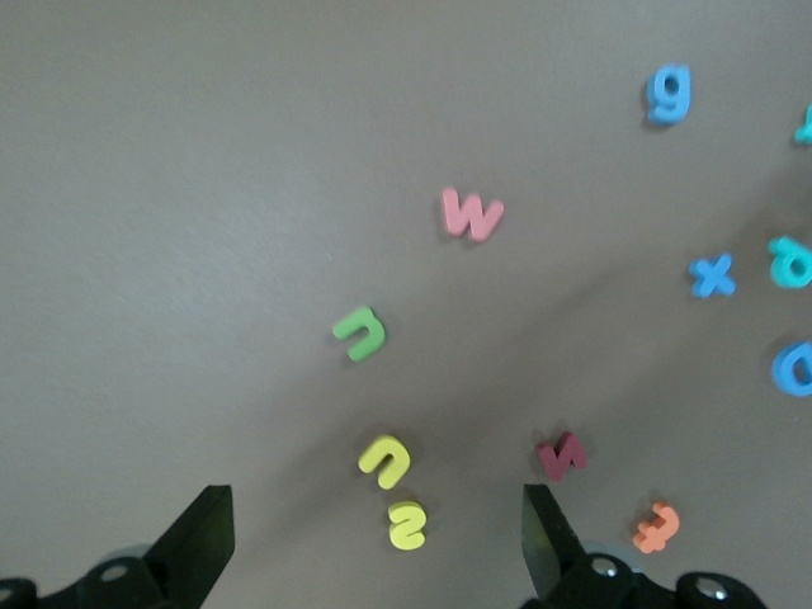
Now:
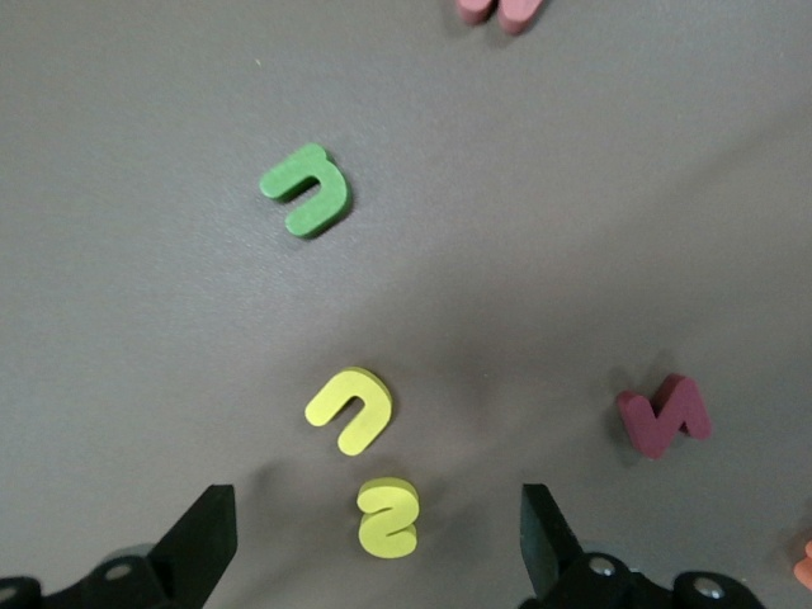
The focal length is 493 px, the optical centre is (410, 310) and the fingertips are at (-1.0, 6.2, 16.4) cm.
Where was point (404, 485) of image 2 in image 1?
[416, 504]
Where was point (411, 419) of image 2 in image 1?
[420, 465]
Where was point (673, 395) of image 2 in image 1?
[566, 444]
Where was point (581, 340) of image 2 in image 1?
[516, 414]
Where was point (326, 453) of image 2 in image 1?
[369, 488]
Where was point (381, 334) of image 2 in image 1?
[401, 415]
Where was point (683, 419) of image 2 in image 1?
[571, 457]
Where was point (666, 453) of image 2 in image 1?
[563, 477]
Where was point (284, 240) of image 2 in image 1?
[344, 361]
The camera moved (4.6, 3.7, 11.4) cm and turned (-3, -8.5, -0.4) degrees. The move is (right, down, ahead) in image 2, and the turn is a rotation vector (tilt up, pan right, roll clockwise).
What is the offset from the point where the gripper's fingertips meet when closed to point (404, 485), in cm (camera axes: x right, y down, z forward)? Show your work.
Match in image 1: (416, 504)
Lens distortion: small
Corrected for the turn = (416, 504) rotated by (3, 8.5, 0.4) degrees = (488, 477)
Shift in x = 488 - 404 = 84 px
Pixels from centre = 488 - 410 = 78 px
Depth = (focal length × move right - pixels from centre × move ahead) / shift = (493 × 4.6 - 78 × 11.4) / 84 = (2267.8 - 889.2) / 84 = 1378.6 / 84 = 16.4 cm
Right of the camera = (x - centre x) × depth / focal length = (404 - 410) × 16.4 / 493 = -0.2 cm
Down from the camera = (y - centre y) × depth / focal length = (485 - 310) × 16.4 / 493 = 5.8 cm
From the fingertips = (right, down, depth) - fingertips = (-0.2, 5.8, 16.4) - (-1.0, 6.2, 16.4) = (0.8, -0.4, 0.0) cm
Would closing now pinch that exact spot? yes
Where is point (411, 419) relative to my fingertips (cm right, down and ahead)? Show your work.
Match in image 1: (420, 465)
Lens distortion: small
Corrected for the turn = (420, 465) rotated by (3, 8.5, 0.4) degrees = (492, 439)
Shift in x = 492 - 411 = 81 px
Pixels from centre = 492 - 410 = 82 px
Depth = (focal length × move right - pixels from centre × move ahead) / shift = (493 × 4.6 - 82 × 11.4) / 81 = (2267.8 - 934.8) / 81 = 1333 / 81 = 16.5 cm
Right of the camera = (x - centre x) × depth / focal length = (411 - 410) × 16.5 / 493 = 0.0 cm
Down from the camera = (y - centre y) × depth / focal length = (419 - 310) × 16.5 / 493 = 3.6 cm
From the fingertips = (right, down, depth) - fingertips = (0.0, 3.6, 16.5) - (-1.0, 6.2, 16.4) = (1.0, -2.6, 0.1) cm
Would closing now pinch that exact spot? no
